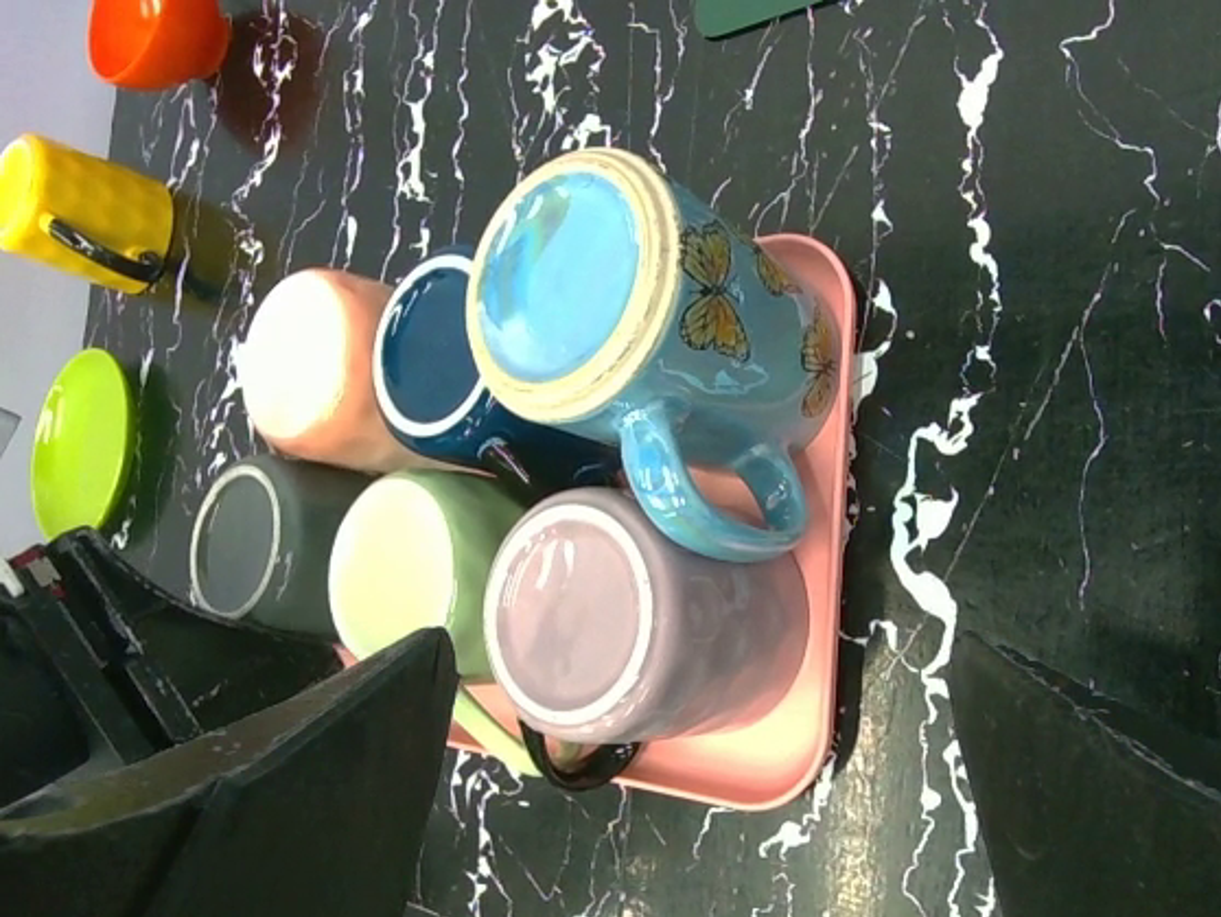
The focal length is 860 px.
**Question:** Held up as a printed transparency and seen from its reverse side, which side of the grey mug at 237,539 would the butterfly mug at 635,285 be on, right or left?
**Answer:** left

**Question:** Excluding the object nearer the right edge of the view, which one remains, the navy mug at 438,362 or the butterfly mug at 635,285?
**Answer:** the navy mug

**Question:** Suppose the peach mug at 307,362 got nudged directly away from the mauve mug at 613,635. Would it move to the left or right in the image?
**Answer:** left

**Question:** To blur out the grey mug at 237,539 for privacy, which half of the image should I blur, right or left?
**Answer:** left

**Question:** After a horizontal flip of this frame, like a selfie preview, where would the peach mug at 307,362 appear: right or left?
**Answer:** right

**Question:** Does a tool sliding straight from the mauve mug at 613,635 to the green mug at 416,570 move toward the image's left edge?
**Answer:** yes

